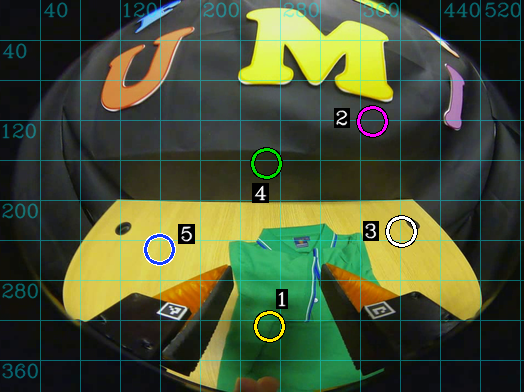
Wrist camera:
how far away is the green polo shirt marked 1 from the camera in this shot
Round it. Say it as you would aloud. eighteen centimetres
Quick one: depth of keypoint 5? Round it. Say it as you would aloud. thirty-one centimetres
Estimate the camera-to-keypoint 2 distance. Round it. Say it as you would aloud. thirty centimetres
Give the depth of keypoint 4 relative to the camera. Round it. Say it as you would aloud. thirty-eight centimetres
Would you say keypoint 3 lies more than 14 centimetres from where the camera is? yes
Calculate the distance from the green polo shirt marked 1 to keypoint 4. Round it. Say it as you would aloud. thirty-five centimetres
